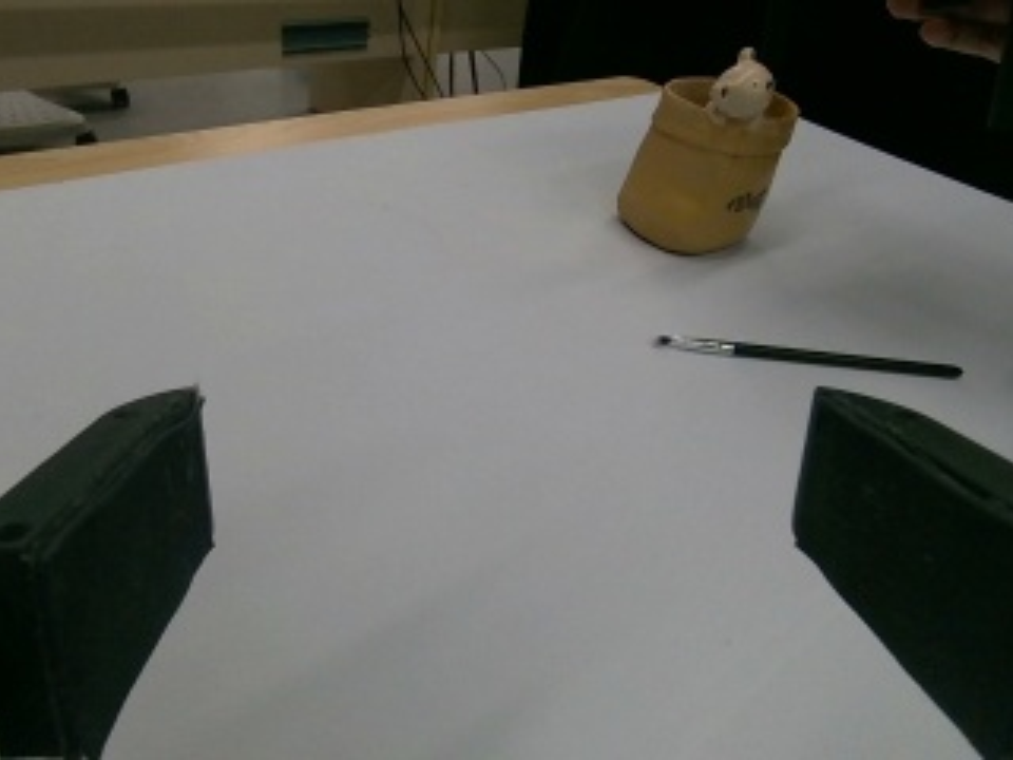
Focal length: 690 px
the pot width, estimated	7.2 centimeters
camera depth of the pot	36.1 centimeters
